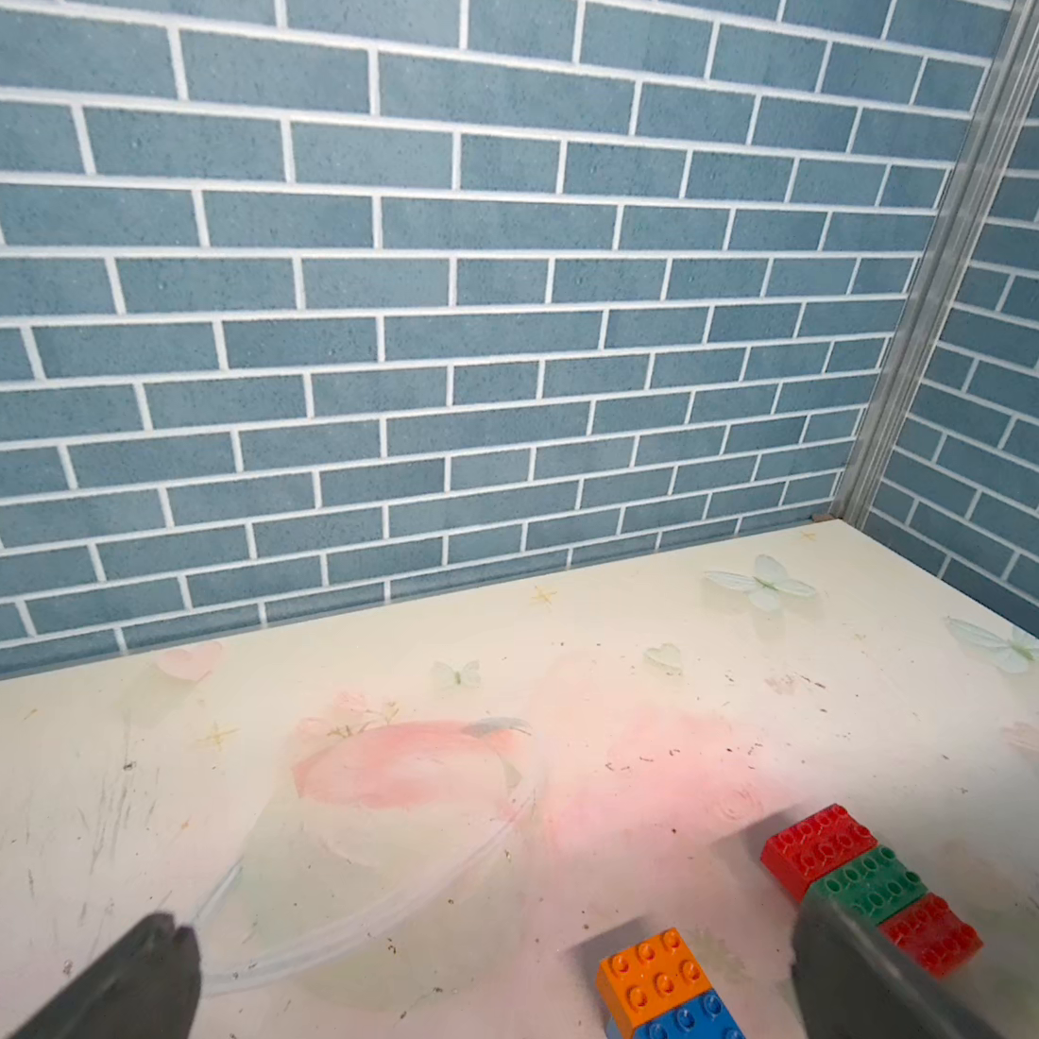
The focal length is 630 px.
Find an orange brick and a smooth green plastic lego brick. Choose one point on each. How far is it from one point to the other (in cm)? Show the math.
Orange brick: at (649, 979), depth ≈ 31.6 cm
Smooth green plastic lego brick: at (869, 885), depth ≈ 36.4 cm
Offset in the image plane ≈ 14.0 cm
Depth offset = 36.4 − 31.6 = 4.8 cm
Total distance = √(offset in the image plane² + depth offset²) = √(14.0² + 4.8²) = 14.8 cm
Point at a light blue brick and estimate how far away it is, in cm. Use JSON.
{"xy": [38, 51], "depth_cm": 36.5}
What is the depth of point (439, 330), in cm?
53.4
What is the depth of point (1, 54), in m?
0.360
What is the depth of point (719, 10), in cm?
49.2
